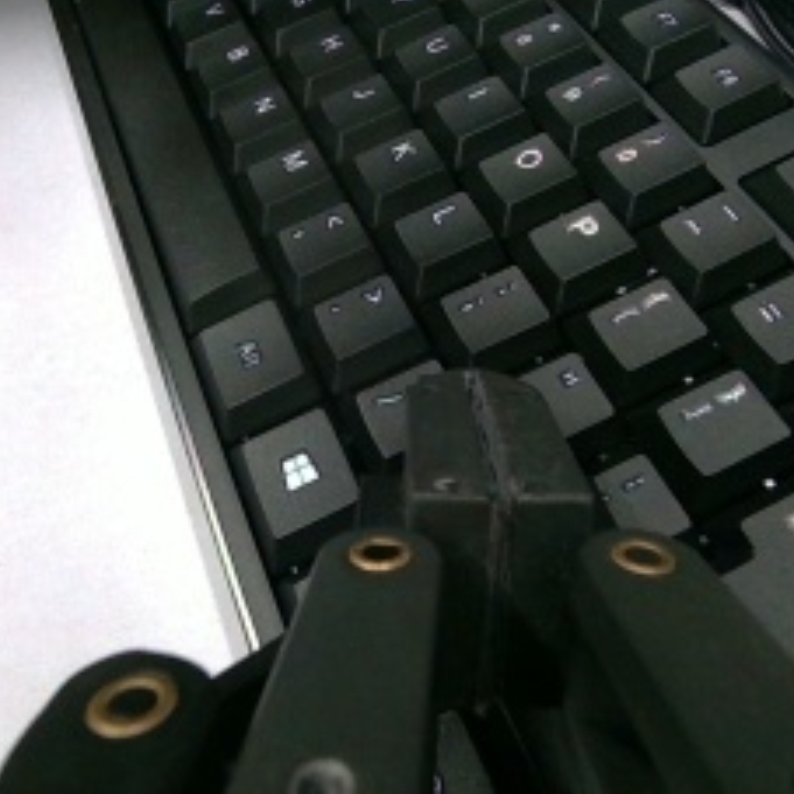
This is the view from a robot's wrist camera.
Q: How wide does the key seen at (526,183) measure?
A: 1.7 centimetres
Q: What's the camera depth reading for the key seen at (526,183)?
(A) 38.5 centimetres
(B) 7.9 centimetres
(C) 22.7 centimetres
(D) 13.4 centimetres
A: D
